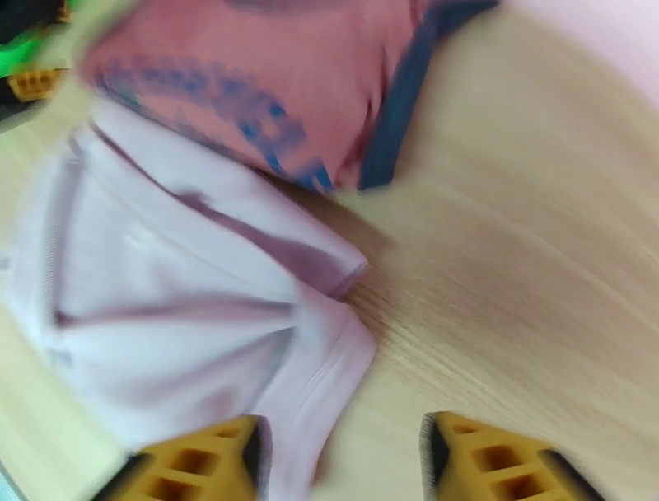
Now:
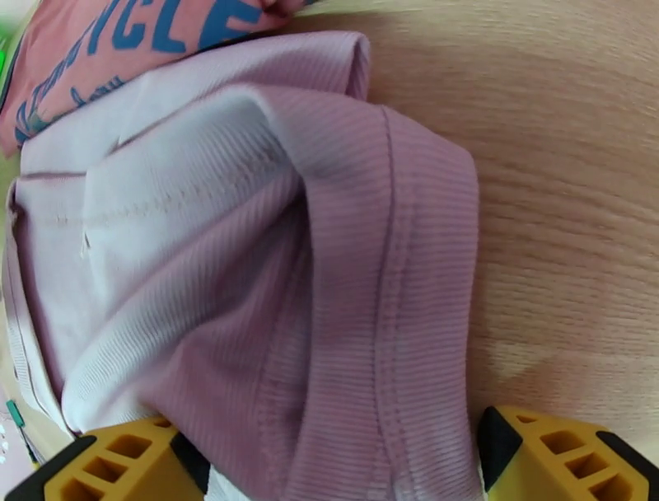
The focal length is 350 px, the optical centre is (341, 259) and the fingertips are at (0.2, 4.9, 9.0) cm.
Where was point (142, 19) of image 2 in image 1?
[262, 121]
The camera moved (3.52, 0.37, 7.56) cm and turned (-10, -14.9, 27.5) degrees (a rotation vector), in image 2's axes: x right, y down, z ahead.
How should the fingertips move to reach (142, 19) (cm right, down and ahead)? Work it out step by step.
In image 1: (262, 121)
Lens distortion: too large to triangulate
Depth by eye ≈ 7.7 cm
Right of the camera ≈ -6.6 cm
Down from the camera ≈ -8.0 cm
Offset = (right, down, depth) − fingertips = (-6.6, -8.0, 7.7) − (0.2, 4.9, 9.0) = (-6.8, -12.9, -1.3) cm
Is that point where the fingertips would close? no
